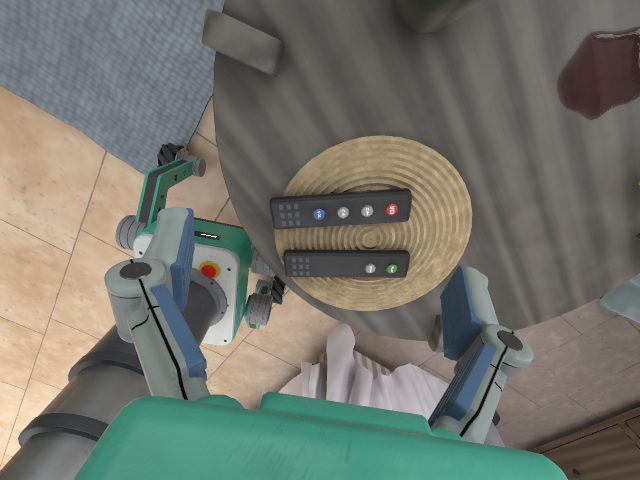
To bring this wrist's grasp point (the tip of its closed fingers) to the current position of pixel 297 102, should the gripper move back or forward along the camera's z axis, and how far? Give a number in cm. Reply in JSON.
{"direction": "forward", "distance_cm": 17.9}

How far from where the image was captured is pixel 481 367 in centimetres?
7.5

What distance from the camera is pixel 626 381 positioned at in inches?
53.18

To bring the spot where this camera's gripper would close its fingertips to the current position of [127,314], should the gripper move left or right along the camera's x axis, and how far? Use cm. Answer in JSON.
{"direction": "left", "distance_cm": 5.7}

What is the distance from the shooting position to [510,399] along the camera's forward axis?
145.5 centimetres

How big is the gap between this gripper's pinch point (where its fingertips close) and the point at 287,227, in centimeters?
24.0

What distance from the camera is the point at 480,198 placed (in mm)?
355

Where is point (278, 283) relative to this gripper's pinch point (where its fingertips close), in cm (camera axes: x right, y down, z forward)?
(-16.9, 16.6, 90.3)

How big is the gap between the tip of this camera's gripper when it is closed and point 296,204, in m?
0.226

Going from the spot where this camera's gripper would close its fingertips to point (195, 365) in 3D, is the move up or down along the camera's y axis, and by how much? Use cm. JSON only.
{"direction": "down", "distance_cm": 2.0}

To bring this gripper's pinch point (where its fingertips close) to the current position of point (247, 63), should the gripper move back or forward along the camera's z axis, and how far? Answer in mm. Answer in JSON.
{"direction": "forward", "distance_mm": 139}

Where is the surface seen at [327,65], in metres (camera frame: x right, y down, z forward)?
(0.008, -0.195, 0.287)

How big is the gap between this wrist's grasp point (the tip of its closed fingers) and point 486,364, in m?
0.074

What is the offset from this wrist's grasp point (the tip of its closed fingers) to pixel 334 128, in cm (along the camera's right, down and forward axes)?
(1.5, -14.6, 19.1)

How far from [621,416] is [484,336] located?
2.283m

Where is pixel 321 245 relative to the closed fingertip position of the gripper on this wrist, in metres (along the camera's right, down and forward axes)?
(-0.001, 0.000, 0.267)

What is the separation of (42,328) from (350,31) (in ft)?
6.114

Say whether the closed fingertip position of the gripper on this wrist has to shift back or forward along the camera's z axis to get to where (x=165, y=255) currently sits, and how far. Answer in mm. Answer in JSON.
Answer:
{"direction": "back", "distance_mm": 42}

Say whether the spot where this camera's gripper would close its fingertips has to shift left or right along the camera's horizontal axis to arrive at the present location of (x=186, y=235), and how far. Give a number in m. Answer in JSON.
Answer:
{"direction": "left", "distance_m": 0.054}

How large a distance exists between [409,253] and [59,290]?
5.050ft
